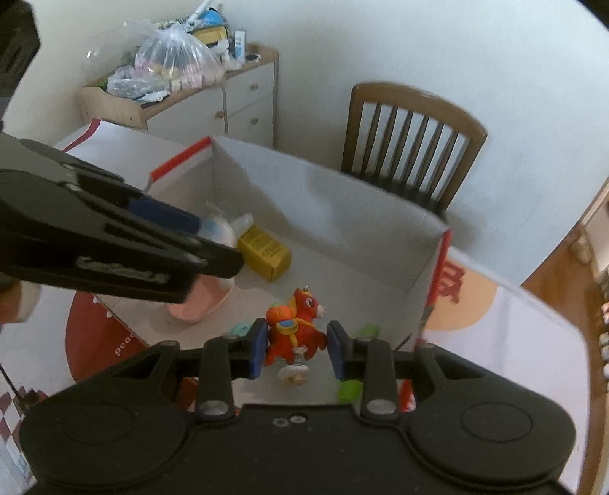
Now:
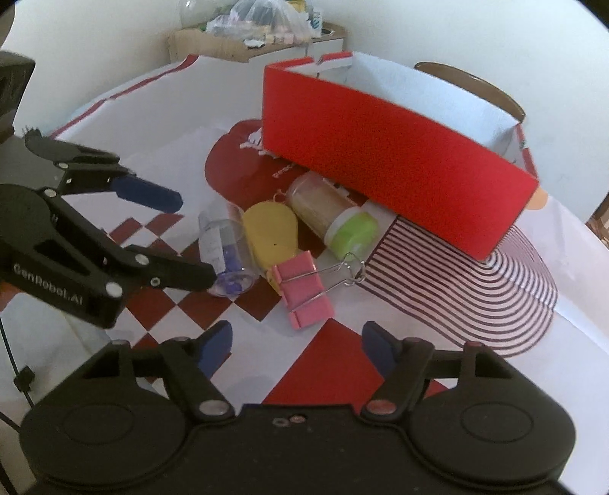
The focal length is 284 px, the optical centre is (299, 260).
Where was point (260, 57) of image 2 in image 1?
[161, 114]
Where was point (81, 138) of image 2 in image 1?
out of view
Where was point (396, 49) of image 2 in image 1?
[333, 69]
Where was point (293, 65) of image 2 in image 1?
hidden
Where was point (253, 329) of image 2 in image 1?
out of view
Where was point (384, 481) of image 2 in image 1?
on the gripper
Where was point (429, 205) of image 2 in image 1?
hidden
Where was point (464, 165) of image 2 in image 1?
hidden
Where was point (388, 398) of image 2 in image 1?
on the gripper
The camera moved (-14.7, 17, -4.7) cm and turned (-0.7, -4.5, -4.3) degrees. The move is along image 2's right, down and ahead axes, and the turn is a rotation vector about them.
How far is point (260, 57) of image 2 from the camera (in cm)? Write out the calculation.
Match in image 1: (161, 114)
Lens distortion: too large to triangulate
Depth ≈ 60.6 cm
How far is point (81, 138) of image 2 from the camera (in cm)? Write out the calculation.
Match in image 1: out of view, so can't triangulate
Depth ≈ 37.5 cm
